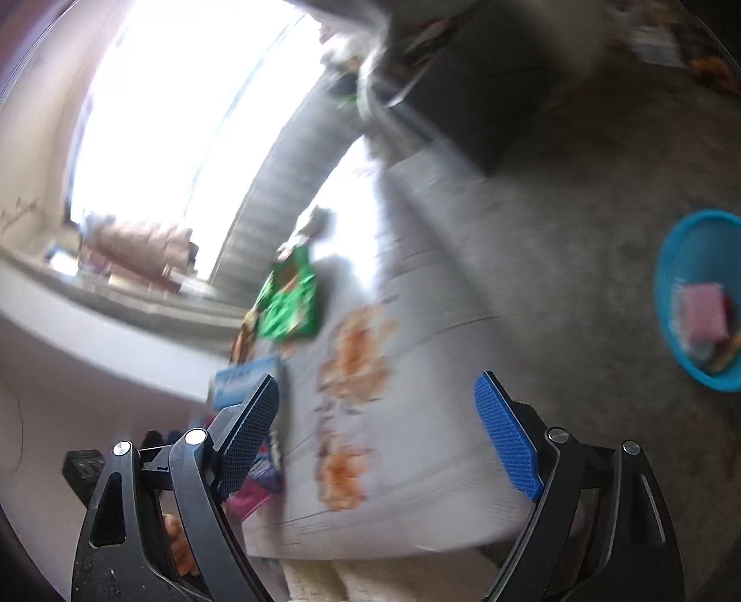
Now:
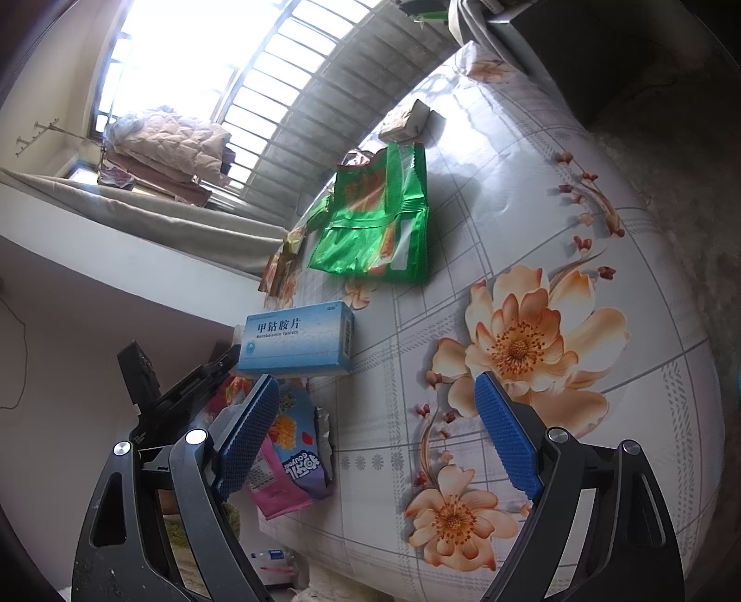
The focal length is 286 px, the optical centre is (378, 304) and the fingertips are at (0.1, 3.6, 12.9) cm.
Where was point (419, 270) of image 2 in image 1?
[314, 324]
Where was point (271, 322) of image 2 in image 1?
[233, 374]
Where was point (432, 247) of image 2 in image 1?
[321, 308]
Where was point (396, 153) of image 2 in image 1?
[303, 248]
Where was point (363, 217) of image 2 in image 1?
[288, 296]
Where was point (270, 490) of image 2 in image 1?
[242, 494]
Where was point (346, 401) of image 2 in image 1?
[285, 419]
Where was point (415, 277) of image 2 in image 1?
[312, 330]
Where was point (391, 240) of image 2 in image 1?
[301, 308]
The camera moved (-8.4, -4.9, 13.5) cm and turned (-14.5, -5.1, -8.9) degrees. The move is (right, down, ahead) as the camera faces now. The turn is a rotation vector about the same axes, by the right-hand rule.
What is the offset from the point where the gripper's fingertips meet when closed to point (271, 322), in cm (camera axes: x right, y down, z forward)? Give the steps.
In image 1: (233, 374)
Lens distortion: too large to triangulate
Depth by eye ~ 30.2 cm
Right of the camera ~ -12.0 cm
Down from the camera ~ 2.0 cm
Offset = (right, down, depth) - fingertips = (-12.0, 2.0, 30.2) - (0.1, 3.6, 12.9) = (-12.1, -1.6, 17.3) cm
Would the fingertips close on that exact spot? no
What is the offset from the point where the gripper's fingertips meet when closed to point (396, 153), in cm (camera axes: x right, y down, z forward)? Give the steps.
In image 1: (303, 248)
Lens distortion: too large to triangulate
Depth by eye ~ 27.3 cm
Right of the camera ~ 1.9 cm
Down from the camera ~ -16.1 cm
Offset = (right, down, depth) - fingertips = (1.9, -16.1, 27.3) - (0.1, 3.6, 12.9) = (1.8, -19.7, 14.4) cm
Would the fingertips close on that exact spot? no
